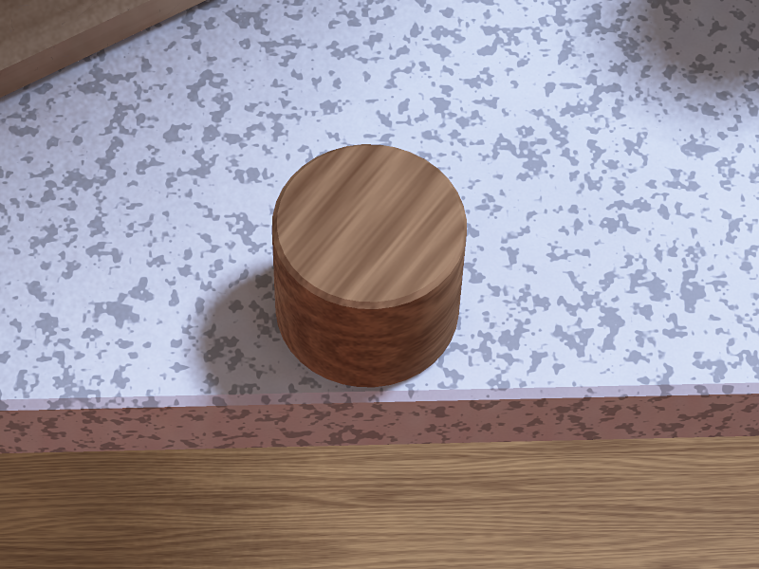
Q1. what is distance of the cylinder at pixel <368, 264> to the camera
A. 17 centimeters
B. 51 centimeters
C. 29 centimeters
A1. B.

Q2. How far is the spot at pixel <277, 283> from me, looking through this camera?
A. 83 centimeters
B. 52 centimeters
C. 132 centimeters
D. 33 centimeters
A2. B.

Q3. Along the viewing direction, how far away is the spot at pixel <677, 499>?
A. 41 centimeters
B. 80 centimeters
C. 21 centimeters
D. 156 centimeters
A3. D.

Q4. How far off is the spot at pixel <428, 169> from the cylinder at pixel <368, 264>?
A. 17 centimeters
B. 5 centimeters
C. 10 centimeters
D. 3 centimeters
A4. D.

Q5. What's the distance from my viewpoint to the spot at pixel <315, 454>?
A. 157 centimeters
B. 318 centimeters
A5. A.

